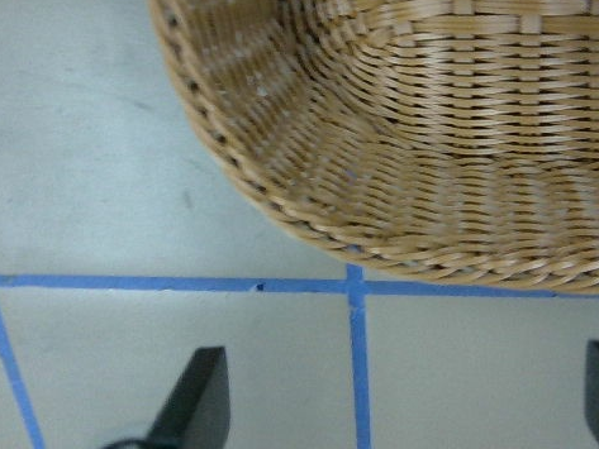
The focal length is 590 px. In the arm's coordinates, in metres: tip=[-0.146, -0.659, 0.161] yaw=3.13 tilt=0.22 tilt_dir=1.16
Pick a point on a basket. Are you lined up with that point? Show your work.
Basket: at (400, 63)
Spot straight below the gripper: (407, 190)
Gap right in the image ~ -0.004 m
Gap up in the image ~ 0.055 m
Image right, in the arm's axes = (cos(yaw), sin(yaw)) = (cos(3.13), sin(3.13)) = (-1.000, 0.012)
Image up, in the arm's axes = (-sin(yaw), cos(yaw)) = (-0.012, -1.000)
Move = gap right * image right + gap up * image up = -0.004 * (-1.000, 0.012) + 0.055 * (-0.012, -1.000) = (0.003, -0.055) m
New position = tip + move = (-0.146, -0.659) + (0.003, -0.055) = (-0.143, -0.714) m
Length of the move = sqrt(0.003**2 + (-0.055)**2) = 0.055 m
Lined up (within 0.02 m)? 0.055 >= 0.02, so no
